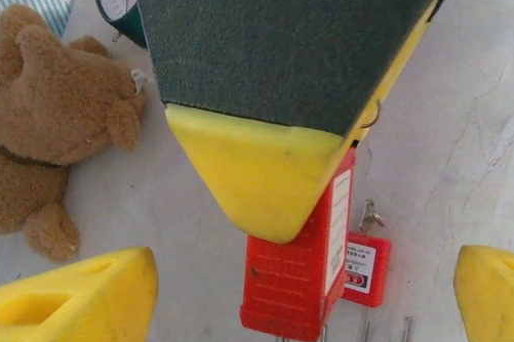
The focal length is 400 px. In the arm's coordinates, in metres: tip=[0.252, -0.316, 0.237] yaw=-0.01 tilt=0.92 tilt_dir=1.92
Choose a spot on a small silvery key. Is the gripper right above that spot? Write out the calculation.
Small silvery key: at (370, 219)
Where the gripper would land: (306, 269)
Error right in the image ≈ -0.044 m, ignoring height (the point only appears right of the landing spot because of the viewpoint)
Error up in the image ≈ 0.040 m
Image right, in the arm's axes = (cos(yaw), sin(yaw)) = (cos(-0.01), sin(-0.01)) = (1.000, -0.010)
Image up, in the arm's axes = (-sin(yaw), cos(yaw)) = (0.010, 1.000)
Move = error right × image right + error up × image up = -0.044 × (1.000, -0.010) + 0.040 × (0.010, 1.000) = (-0.044, 0.040) m
Target = tip + move = (0.252, -0.316) + (-0.044, 0.040) = (0.208, -0.276) m
Length of the move = √((-0.044)² + 0.040²) = 0.059 m
Lined up (within 0.02 m)? 0.059 ≥ 0.02, so no
